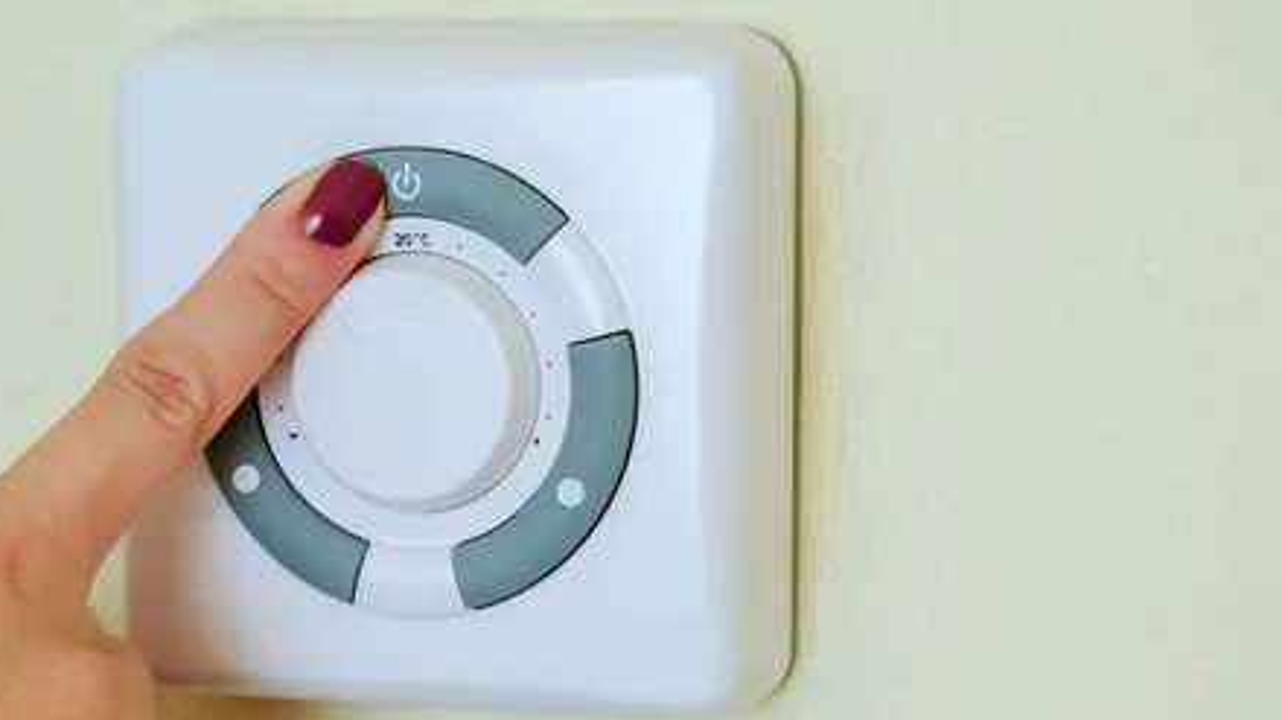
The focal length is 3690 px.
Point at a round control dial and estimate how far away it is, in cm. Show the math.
Location: (418, 383)
Edges: (406, 255), (429, 508)
Size in the image = √((429 − 406)² + (508 − 255)²) = 254 px
True size ≈ 3.6 cm
Distance = focal length × true size ÷ size in the image = 3690 × 3.6 ÷ 254 = 52.3 cm
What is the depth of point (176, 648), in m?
0.54
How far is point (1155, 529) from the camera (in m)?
0.52
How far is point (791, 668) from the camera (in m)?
0.54
